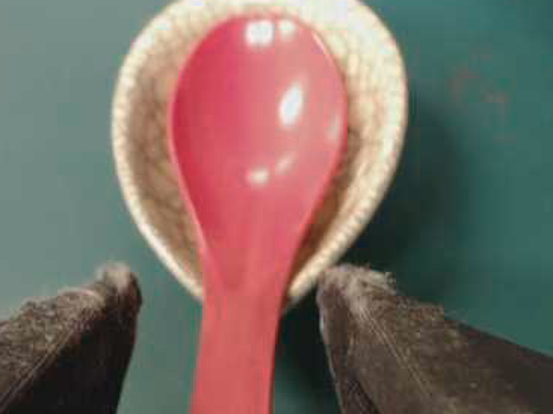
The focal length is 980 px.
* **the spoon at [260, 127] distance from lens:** 8.4 inches
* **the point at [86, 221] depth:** 9.0 inches
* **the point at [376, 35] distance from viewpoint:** 8.6 inches
